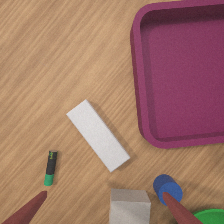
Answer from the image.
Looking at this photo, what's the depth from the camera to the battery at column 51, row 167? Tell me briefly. Maybe 193 millimetres.
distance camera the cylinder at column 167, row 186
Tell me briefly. About 185 millimetres from the camera.
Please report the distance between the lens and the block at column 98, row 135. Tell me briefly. Roughly 182 millimetres.
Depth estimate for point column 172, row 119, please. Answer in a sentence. It's roughly 202 millimetres from the lens.
